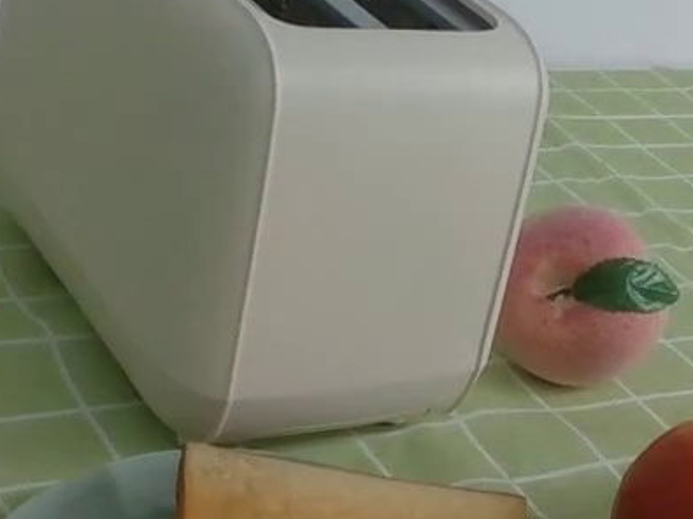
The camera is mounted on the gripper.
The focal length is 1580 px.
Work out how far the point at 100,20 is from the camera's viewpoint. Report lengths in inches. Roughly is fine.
23 inches
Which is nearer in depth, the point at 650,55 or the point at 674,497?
the point at 674,497
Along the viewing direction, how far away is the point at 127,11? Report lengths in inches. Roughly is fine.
22 inches
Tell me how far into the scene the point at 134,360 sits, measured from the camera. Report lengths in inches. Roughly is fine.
22 inches
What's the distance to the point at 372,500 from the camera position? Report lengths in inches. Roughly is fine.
20 inches
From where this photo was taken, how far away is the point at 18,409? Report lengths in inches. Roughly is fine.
22 inches
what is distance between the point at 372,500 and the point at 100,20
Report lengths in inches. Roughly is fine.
8 inches
